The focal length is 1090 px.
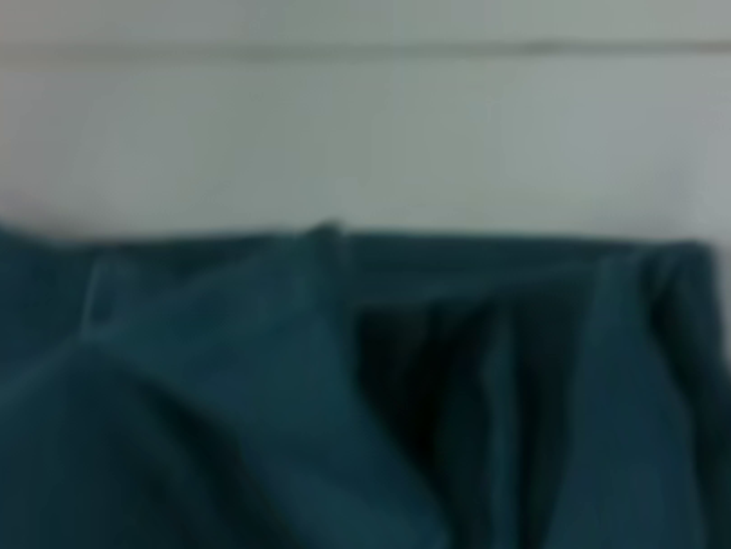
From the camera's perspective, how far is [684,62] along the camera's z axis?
349 millimetres

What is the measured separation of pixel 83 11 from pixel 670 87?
0.250 m

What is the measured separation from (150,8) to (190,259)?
0.128 meters

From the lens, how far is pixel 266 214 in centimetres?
38.3

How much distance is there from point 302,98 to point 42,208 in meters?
0.110

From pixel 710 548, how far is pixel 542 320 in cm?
7.4

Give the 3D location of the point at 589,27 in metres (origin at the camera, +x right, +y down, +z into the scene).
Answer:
(0.076, -0.083, 0.368)

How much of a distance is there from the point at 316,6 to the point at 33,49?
130 mm

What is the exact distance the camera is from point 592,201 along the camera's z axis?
34.0 cm

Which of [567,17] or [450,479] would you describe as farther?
[567,17]

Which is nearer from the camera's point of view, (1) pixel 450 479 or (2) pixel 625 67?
(1) pixel 450 479

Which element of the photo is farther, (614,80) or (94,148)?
(94,148)

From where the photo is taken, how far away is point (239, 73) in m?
0.416

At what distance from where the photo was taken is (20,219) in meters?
0.419

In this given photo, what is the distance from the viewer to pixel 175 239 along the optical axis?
38.9 cm

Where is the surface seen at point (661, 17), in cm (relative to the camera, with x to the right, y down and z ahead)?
(9.7, -8.5, 35.9)

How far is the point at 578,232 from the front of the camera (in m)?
0.338

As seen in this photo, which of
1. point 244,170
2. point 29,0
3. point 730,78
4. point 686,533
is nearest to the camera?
point 686,533

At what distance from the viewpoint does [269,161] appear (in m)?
0.392

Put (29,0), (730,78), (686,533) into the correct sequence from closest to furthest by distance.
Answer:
(686,533) < (730,78) < (29,0)

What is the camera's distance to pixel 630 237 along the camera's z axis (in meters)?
0.331

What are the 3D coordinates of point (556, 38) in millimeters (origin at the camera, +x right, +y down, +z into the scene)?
(65, -80, 370)

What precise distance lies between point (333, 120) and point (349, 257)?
0.205ft
